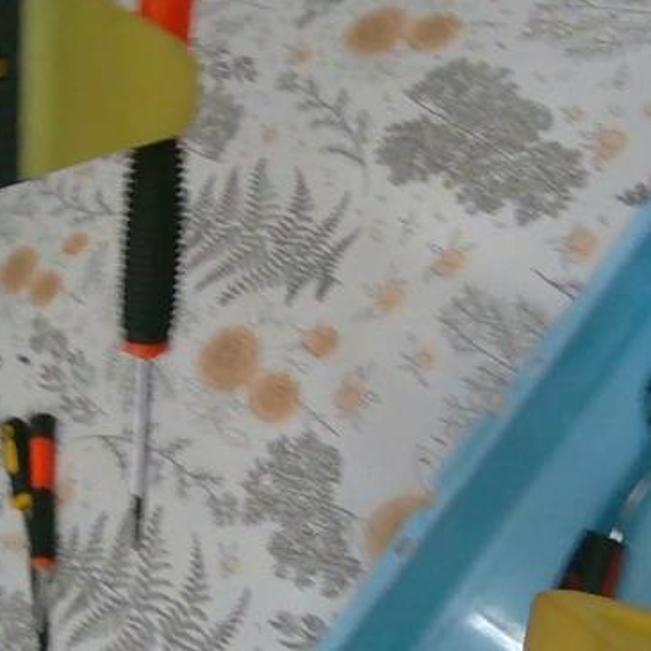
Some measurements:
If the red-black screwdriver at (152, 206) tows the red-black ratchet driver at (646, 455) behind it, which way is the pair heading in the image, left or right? left
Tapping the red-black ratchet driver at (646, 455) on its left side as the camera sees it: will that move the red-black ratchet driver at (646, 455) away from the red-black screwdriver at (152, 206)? yes
